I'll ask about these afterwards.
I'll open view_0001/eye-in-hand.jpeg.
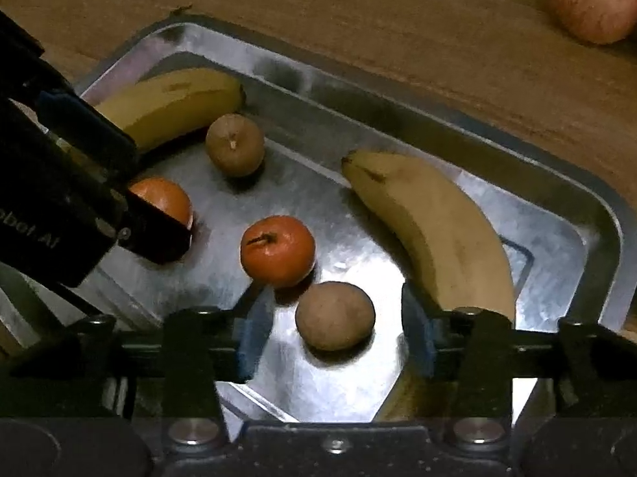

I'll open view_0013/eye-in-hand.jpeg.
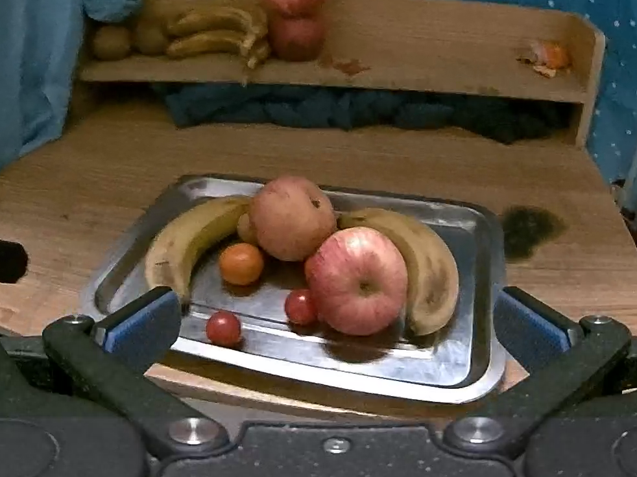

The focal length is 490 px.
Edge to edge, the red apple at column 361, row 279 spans 6.3 cm.
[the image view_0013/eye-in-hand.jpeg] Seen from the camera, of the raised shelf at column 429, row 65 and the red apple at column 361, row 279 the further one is the raised shelf.
